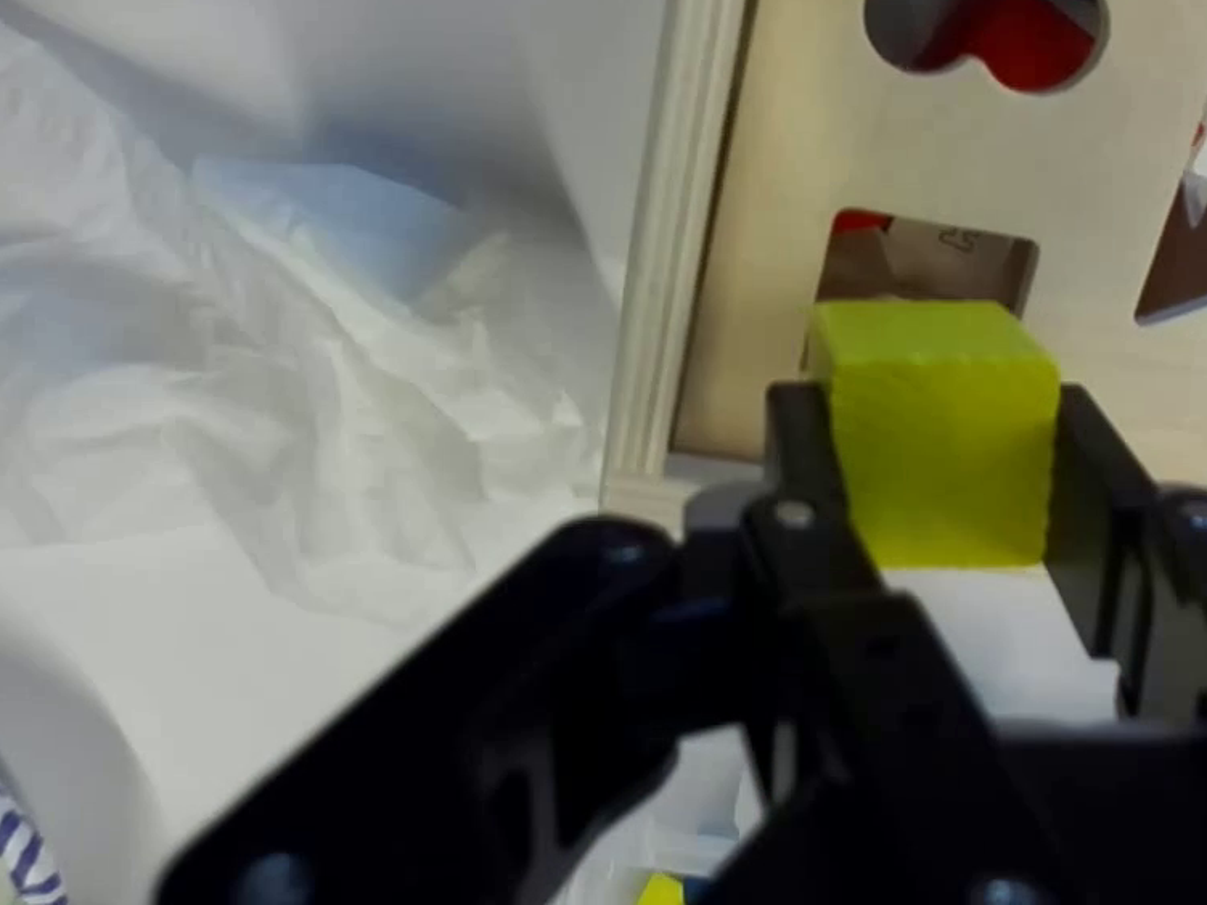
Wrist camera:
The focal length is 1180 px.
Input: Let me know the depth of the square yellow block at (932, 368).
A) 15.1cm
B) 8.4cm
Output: A
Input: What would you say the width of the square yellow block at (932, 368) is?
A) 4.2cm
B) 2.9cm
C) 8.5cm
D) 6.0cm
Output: B
